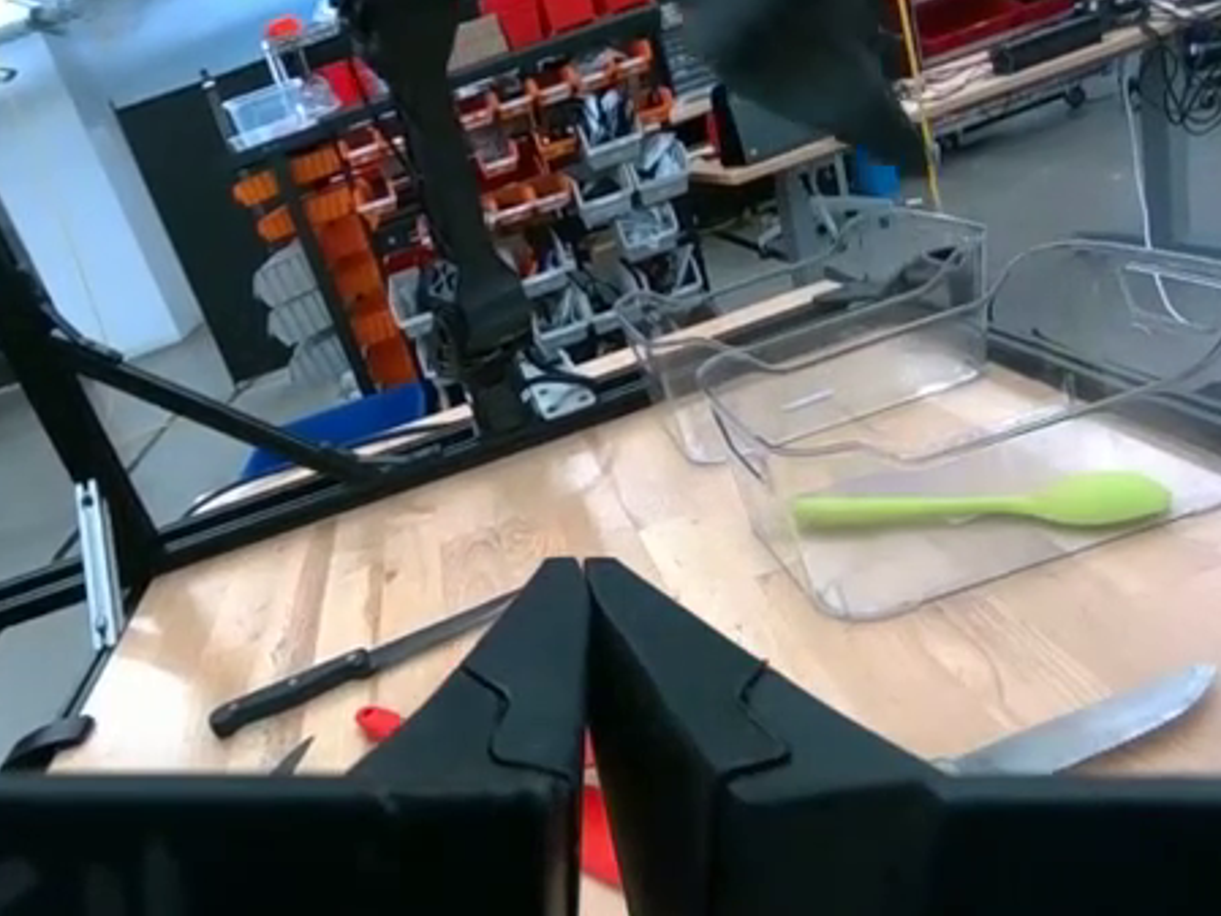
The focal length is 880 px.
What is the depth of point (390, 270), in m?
2.688
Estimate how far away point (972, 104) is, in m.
2.248
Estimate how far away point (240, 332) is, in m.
4.867
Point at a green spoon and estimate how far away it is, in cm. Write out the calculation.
Location: (1089, 501)
Endpoints: (795, 503), (1170, 499)
Size in pixels = √((1170 - 795)² + (503 - 499)²) = 375 px
True size ≈ 19.6 cm
Distance = focal length × true size / size in pixels = 880 × 19.6 / 375 = 46.0 cm
